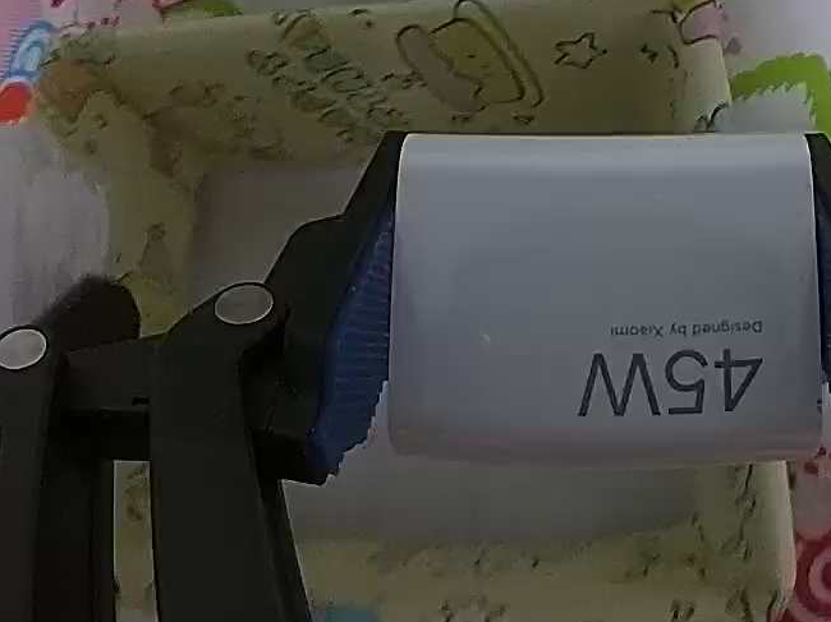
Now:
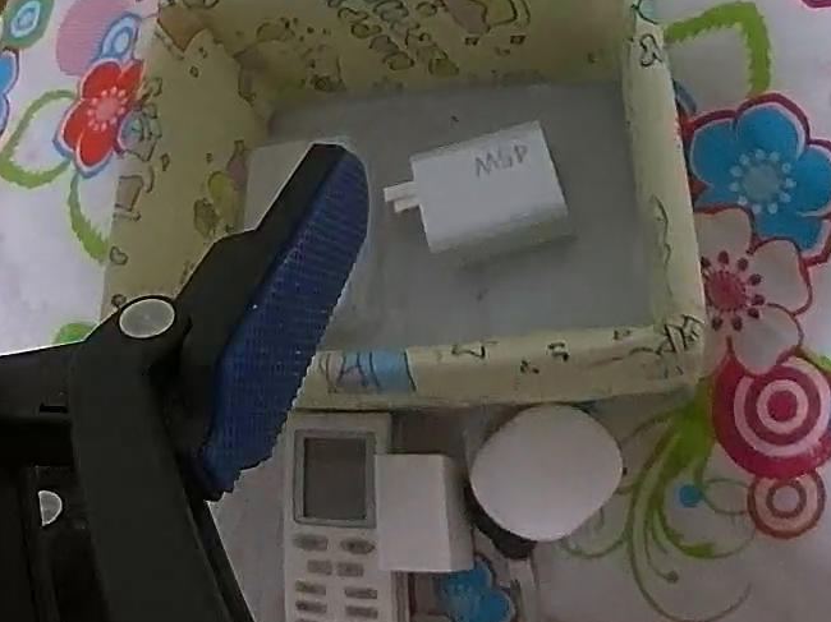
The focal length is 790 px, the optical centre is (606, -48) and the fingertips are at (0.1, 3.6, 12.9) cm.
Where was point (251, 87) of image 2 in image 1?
[169, 153]
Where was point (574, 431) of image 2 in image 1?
out of view
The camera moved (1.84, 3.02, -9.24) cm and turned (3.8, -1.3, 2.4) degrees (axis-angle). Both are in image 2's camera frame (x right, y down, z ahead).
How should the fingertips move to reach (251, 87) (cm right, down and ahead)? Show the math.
Same point in image 1: (169, 153)
Lens distortion: too large to triangulate
Depth ≈ 32.6 cm
Right of the camera ≈ -16.0 cm
Down from the camera ≈ 6.1 cm
Offset = (right, down, depth) - fingertips = (-16.0, 6.1, 32.6) - (0.1, 3.6, 12.9) = (-16.1, 2.5, 19.7) cm
Between the fingers? no
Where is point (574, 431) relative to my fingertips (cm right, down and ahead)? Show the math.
Same point in image 1: out of view, so can't triangulate
Depth ≈ 24.7 cm
Right of the camera ≈ -1.1 cm
Down from the camera ≈ 17.3 cm
Offset = (right, down, depth) - fingertips = (-1.1, 17.3, 24.7) - (0.1, 3.6, 12.9) = (-1.2, 13.7, 11.8) cm
Between the fingers? no
